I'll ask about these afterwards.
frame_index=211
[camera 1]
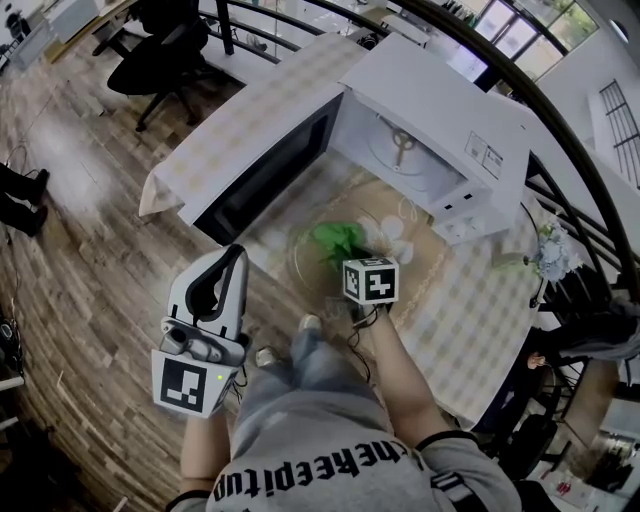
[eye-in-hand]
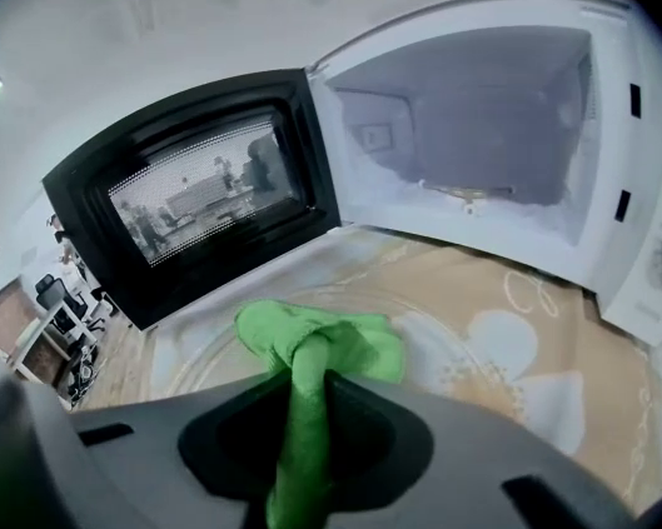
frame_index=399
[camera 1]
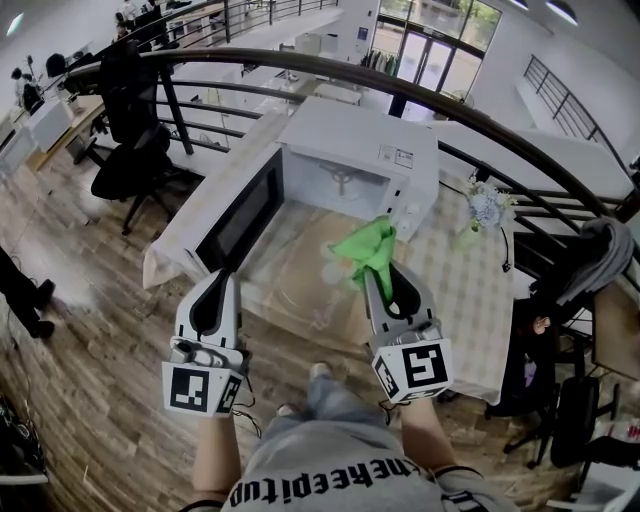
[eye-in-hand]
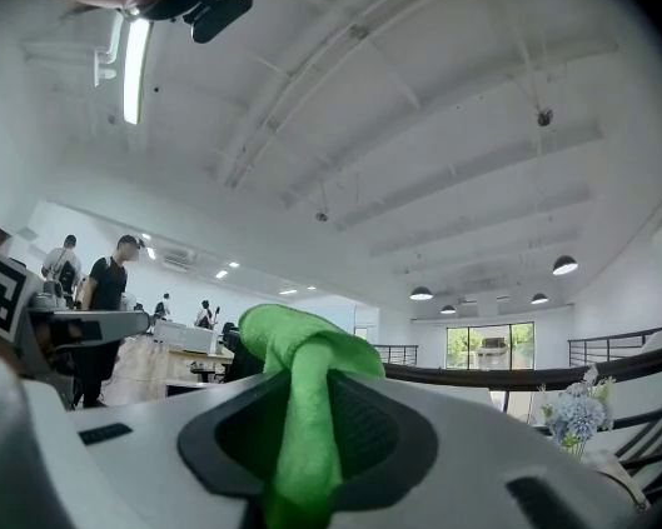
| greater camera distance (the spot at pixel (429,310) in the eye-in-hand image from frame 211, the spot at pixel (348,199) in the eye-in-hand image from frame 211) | The spot at pixel (348,199) in the eye-in-hand image from frame 211 |
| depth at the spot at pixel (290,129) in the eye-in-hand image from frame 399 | 224.7 cm |
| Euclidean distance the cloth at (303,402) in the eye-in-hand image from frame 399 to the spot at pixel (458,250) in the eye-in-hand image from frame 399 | 549.4 cm |
